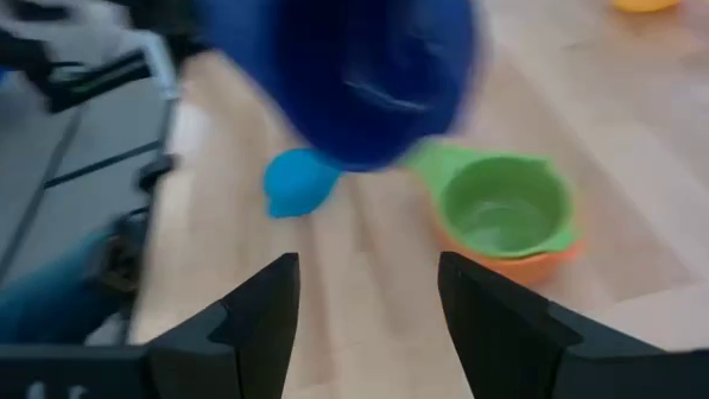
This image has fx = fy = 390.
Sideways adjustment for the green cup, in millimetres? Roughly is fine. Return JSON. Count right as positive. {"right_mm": 114}
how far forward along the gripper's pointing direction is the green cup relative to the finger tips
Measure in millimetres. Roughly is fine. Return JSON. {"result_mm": 168}
